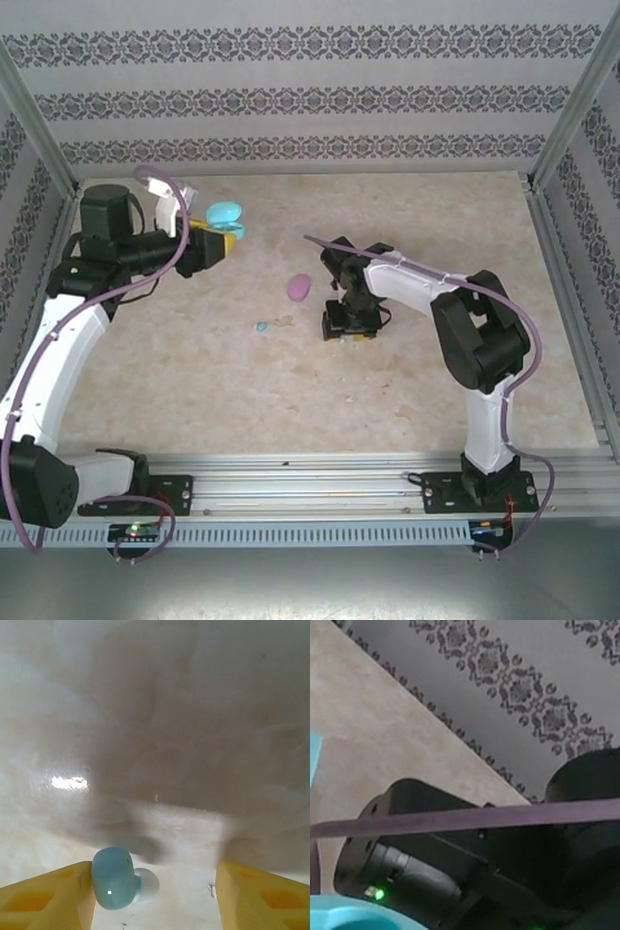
Guess how far the spot at 587,702 is from the lens. Measure in inches. No need to be exact. Digits only. 32
The spot at 532,782 or the spot at 602,811, farther from camera? spot at 532,782
how far between the spot at 587,702 and the spot at 545,652
Measure in inches. No need to be exact. Digits only. 3
What's the as-the-crow-flies distance from the spot at 602,811 to the spot at 330,749, in inches? No need to be exact. Digits only. 17
